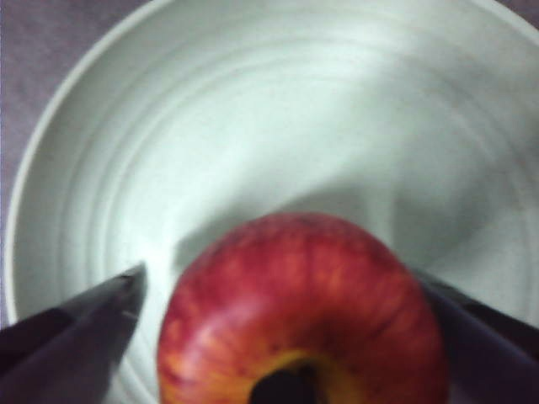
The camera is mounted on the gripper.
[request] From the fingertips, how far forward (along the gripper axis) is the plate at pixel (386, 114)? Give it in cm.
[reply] 1.1 cm
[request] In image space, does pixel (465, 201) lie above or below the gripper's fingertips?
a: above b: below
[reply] a
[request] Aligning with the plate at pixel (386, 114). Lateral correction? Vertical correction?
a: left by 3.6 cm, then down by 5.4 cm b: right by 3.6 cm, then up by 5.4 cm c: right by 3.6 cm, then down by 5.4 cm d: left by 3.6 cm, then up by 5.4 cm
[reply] b
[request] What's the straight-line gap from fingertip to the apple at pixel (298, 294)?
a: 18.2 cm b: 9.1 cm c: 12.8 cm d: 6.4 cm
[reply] d
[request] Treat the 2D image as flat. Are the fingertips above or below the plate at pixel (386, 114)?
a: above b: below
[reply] b
